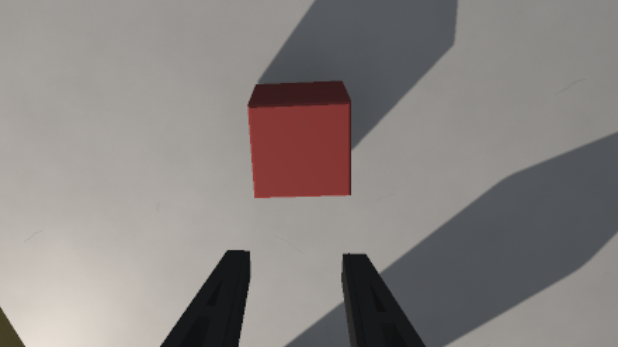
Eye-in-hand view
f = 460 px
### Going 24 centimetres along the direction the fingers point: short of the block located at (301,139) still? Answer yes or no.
no

